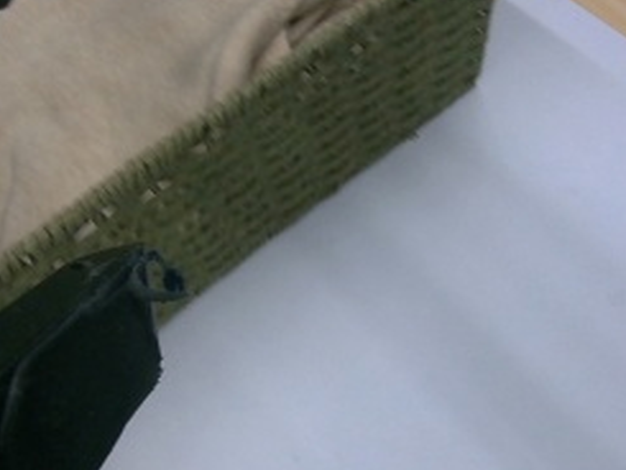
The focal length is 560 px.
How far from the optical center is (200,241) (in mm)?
256

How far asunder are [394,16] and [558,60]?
15.9 centimetres

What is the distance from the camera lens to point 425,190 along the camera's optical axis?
0.307 metres

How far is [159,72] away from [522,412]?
0.788ft

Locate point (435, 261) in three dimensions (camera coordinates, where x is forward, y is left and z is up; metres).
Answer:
(0.290, -0.065, -0.014)

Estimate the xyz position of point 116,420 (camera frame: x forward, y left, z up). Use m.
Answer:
(0.078, 0.026, -0.025)

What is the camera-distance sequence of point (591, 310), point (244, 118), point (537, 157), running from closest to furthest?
1. point (244, 118)
2. point (591, 310)
3. point (537, 157)

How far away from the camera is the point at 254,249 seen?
29.8 centimetres

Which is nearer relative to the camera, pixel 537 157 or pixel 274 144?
pixel 274 144

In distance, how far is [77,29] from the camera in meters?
0.305

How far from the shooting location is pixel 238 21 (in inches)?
10.22

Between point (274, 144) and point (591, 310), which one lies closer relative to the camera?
point (274, 144)

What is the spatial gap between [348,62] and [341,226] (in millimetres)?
103

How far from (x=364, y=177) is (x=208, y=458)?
0.165 meters

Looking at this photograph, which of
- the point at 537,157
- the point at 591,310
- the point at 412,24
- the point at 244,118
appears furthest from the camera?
the point at 537,157

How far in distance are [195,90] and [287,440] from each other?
0.558 feet

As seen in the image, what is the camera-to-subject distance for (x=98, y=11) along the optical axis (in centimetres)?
31.0

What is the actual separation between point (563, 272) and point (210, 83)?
0.650 ft

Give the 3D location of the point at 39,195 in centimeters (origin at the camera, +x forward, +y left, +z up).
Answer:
(27.3, 12.6, 1.9)

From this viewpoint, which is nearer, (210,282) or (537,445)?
(537,445)

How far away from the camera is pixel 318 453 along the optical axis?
26.4cm

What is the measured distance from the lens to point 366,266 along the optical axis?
295 millimetres

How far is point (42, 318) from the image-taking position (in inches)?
2.70
